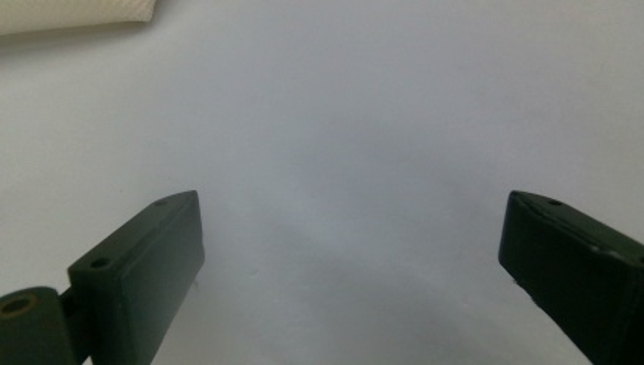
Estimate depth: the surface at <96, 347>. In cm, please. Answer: Close to 6.0 cm.
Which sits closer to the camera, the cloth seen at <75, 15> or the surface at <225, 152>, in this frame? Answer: Looks like the surface at <225, 152>.
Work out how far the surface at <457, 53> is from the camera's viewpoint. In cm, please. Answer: Approximately 21.3 cm.
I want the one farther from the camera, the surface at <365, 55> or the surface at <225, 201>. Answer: Looks like the surface at <365, 55>.
